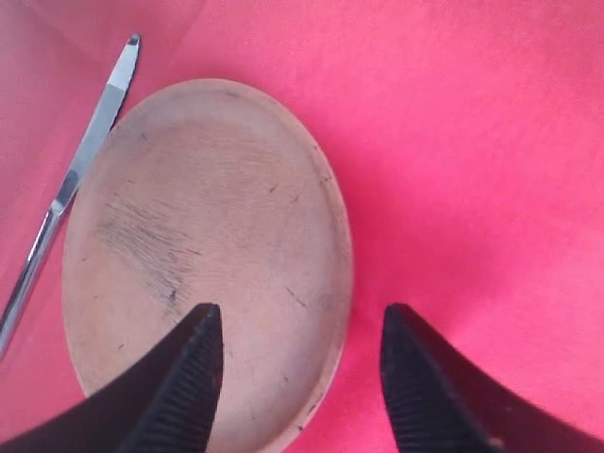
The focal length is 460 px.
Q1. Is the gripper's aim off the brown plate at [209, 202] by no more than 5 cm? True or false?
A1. True.

